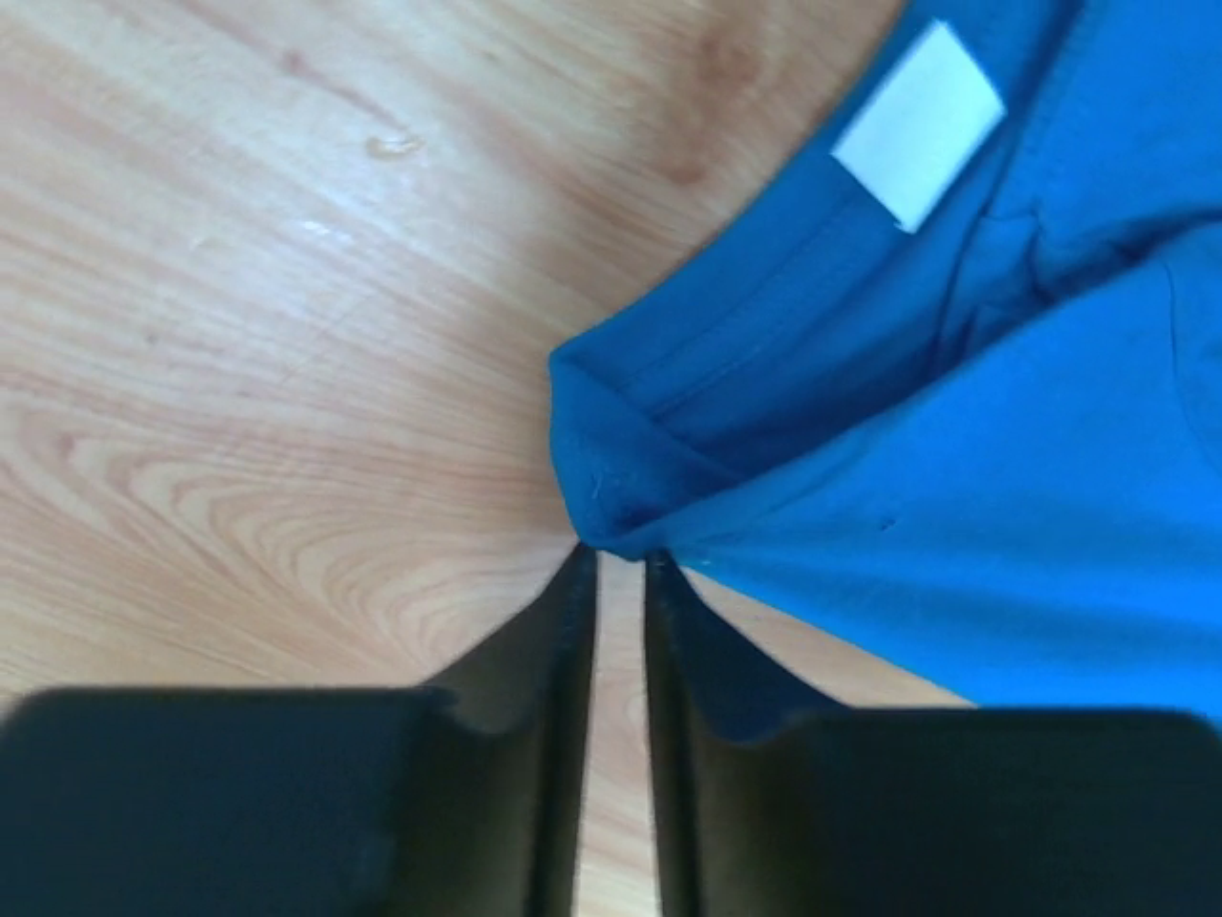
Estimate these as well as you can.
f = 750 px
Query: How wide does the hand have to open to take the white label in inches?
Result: 1.1
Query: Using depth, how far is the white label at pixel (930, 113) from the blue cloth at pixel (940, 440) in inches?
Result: 2.3
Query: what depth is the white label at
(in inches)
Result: 5.0
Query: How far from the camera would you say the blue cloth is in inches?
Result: 5.8
